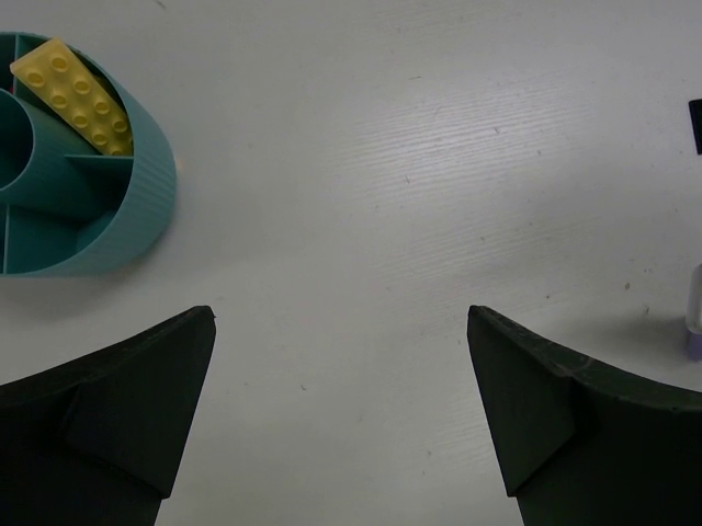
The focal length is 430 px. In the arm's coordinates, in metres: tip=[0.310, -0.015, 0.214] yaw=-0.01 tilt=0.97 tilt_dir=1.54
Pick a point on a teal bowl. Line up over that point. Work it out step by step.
Teal bowl: at (83, 210)
Spot straight below the gripper: (339, 308)
Offset right in the picture ≈ -0.180 m
Offset up in the picture ≈ 0.069 m
Picture right, in the arm's axes = (cos(yaw), sin(yaw)) = (cos(-0.01), sin(-0.01)) = (1.000, -0.010)
Picture up, in the arm's axes = (-sin(yaw), cos(yaw)) = (0.010, 1.000)
Move = offset right · picture right + offset up · picture up = -0.180 · (1.000, -0.010) + 0.069 · (0.010, 1.000) = (-0.179, 0.071) m
Target = tip + move = (0.310, -0.015) + (-0.179, 0.071) = (0.131, 0.056) m
Distance to move = √((-0.179)² + 0.071²) = 0.193 m
Lined up to begin with (within 0.02 m)? 0.193 ≥ 0.02, so no
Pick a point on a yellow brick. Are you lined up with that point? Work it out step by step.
Yellow brick: at (52, 71)
Spot straight below the gripper: (339, 308)
Offset right in the picture ≈ -0.165 m
Offset up in the picture ≈ 0.138 m
Picture right, in the arm's axes = (cos(yaw), sin(yaw)) = (cos(-0.01), sin(-0.01)) = (1.000, -0.010)
Picture up, in the arm's axes = (-sin(yaw), cos(yaw)) = (0.010, 1.000)
Move = offset right · picture right + offset up · picture up = -0.165 · (1.000, -0.010) + 0.138 · (0.010, 1.000) = (-0.164, 0.140) m
Target = tip + move = (0.310, -0.015) + (-0.164, 0.140) = (0.146, 0.125) m
Distance to move = √((-0.164)² + 0.140²) = 0.216 m
Lined up (within 0.02 m)? 0.216 ≥ 0.02, so no
